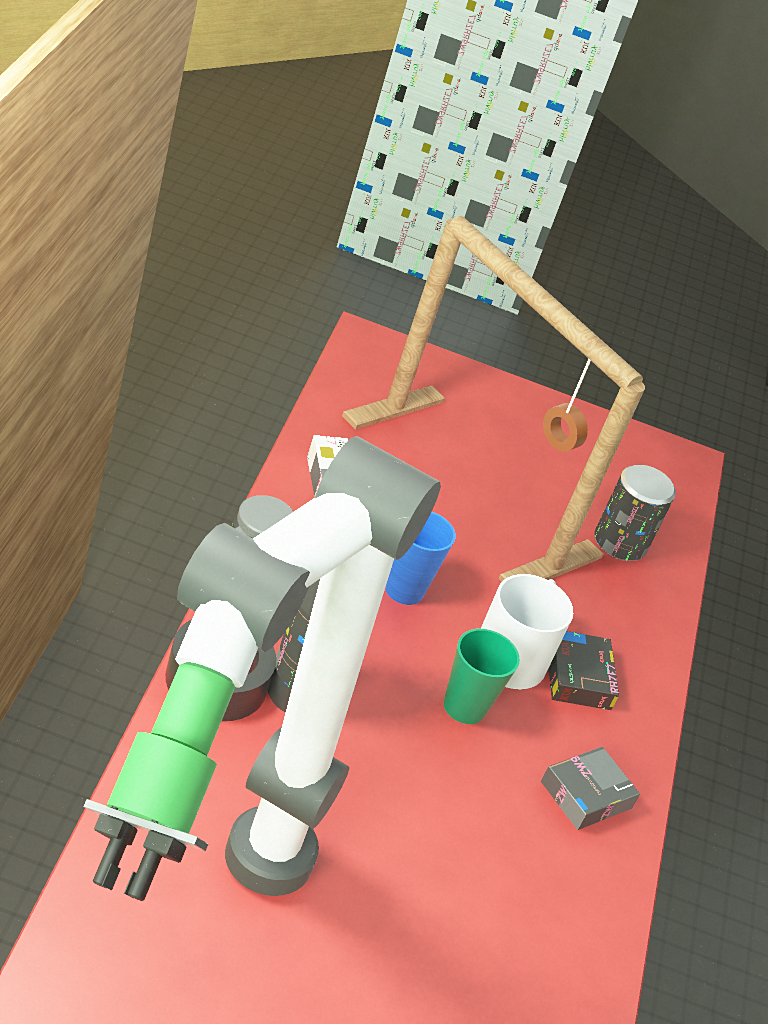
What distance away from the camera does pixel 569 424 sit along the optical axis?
80.40 inches

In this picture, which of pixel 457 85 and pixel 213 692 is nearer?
pixel 213 692

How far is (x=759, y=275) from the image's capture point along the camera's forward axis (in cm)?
439.5

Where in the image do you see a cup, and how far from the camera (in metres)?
(421, 561), 1.964 metres

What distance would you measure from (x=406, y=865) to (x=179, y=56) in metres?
1.131

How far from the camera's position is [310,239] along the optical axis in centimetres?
396.6

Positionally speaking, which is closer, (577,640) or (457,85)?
(577,640)

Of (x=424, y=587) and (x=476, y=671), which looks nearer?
(x=476, y=671)

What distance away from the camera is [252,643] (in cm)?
123.0

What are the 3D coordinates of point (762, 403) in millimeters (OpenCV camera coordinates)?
(891, -255, 3951)

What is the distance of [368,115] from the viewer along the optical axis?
4.483m

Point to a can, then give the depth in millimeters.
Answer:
[634,512], 2132 millimeters

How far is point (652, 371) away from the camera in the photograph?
3.930m

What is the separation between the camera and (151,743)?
118.9cm

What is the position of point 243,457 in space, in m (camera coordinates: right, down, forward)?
(-0.278, -0.108, 3.325)

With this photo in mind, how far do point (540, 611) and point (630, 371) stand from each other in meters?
0.303

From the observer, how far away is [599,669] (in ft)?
6.513

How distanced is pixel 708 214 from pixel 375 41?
1061 millimetres

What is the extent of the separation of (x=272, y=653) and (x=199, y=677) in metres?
0.631
